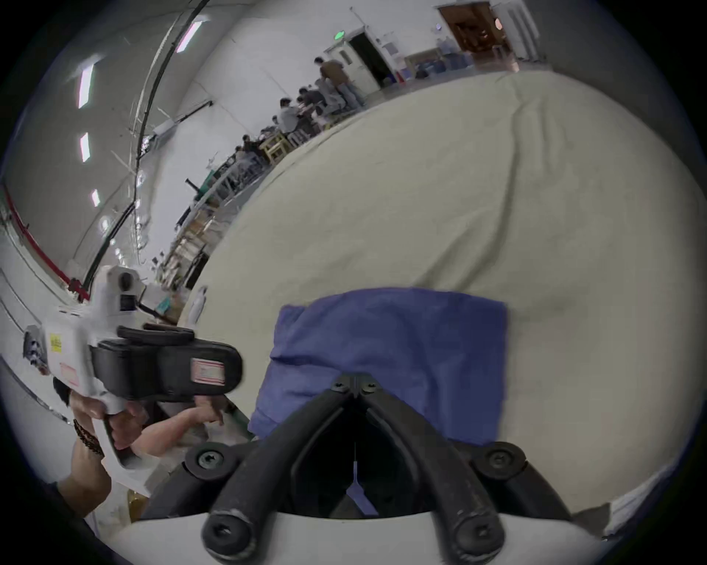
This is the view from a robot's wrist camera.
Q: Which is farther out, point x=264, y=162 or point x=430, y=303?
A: Point x=264, y=162.
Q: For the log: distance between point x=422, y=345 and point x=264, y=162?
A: 647.0 cm.
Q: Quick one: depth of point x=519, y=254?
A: 17.7 cm.
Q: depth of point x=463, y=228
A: 23.4 cm.
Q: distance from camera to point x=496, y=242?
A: 19.9 cm.
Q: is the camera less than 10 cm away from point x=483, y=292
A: No.
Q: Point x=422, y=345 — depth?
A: 18.4 cm.
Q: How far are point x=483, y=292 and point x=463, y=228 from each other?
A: 9.3 cm.
